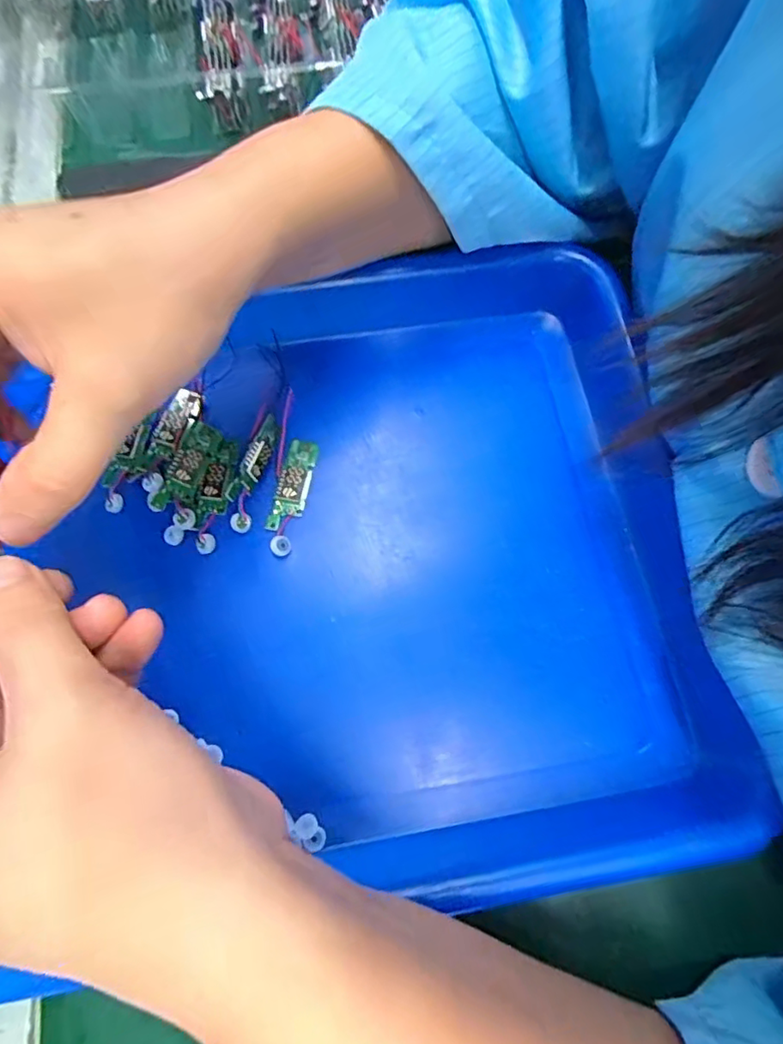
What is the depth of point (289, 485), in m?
0.233
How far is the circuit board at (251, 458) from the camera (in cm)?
23.1
